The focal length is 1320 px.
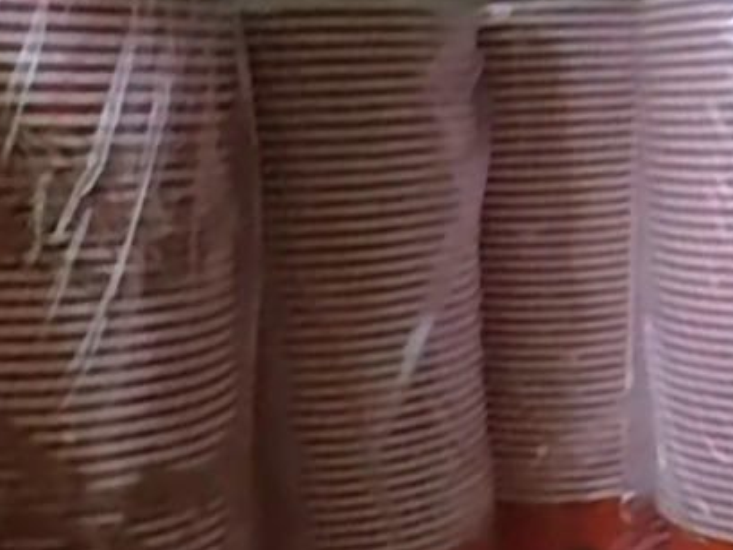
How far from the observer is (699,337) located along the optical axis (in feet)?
2.485

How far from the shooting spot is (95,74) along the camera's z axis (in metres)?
0.565

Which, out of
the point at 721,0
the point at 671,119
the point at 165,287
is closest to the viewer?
the point at 165,287

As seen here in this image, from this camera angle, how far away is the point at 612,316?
786 millimetres

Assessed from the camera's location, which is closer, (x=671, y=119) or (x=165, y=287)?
(x=165, y=287)

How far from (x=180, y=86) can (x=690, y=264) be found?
31.9 cm

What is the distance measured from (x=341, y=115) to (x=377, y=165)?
0.032 m

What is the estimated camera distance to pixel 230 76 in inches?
23.75

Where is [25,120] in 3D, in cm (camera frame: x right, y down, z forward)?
(-14.2, -6.4, 56.0)

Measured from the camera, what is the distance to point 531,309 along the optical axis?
80.9cm

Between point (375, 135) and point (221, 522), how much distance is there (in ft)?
0.690

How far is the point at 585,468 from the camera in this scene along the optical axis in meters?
0.793

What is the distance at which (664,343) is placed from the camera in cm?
76.6

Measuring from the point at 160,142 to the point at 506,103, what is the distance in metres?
0.298

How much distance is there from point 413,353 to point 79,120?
0.222 m

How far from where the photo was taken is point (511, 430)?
805 millimetres

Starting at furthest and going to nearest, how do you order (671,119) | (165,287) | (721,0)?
(671,119), (721,0), (165,287)

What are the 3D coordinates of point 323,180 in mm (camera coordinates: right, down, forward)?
(-22, -49, 679)

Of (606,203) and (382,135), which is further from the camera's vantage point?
(606,203)

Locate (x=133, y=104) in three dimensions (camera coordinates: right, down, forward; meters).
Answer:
(-0.099, -0.073, 0.572)

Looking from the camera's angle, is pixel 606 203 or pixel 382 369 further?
pixel 606 203

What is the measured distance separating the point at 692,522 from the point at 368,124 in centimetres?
30.0

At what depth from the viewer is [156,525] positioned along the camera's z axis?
23.79 inches
